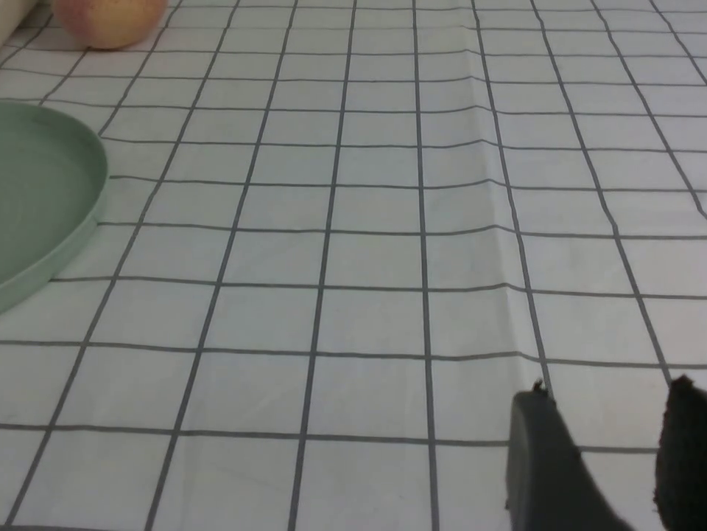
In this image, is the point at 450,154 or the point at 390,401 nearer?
the point at 390,401

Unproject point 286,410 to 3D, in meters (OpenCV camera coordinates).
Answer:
(-0.027, 0.058, 0.265)

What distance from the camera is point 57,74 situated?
1.508 ft

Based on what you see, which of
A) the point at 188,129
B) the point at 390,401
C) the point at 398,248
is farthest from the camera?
the point at 188,129

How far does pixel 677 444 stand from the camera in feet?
0.34

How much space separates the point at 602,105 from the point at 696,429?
0.36 m

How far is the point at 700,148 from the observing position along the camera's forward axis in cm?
38.4

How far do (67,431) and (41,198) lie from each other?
14.8 centimetres

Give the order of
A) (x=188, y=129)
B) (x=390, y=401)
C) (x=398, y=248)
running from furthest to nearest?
(x=188, y=129), (x=398, y=248), (x=390, y=401)

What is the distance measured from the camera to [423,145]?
1.297 ft

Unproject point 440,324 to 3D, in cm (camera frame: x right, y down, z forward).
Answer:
(3.8, 2.6, 29.5)

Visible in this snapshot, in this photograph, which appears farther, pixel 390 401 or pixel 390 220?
pixel 390 220

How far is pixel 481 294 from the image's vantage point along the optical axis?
306 millimetres

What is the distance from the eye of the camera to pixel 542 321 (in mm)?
295

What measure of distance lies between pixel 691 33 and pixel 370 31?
0.755 feet

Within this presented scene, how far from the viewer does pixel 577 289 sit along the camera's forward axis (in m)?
0.31

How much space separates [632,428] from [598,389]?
2.0cm

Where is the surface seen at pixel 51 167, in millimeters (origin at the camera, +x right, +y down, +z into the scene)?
(-169, -55, 374)

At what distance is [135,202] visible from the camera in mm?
360

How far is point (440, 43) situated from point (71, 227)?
29.2 cm

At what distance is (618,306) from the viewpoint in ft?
0.98

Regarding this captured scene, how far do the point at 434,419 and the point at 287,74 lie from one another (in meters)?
0.29
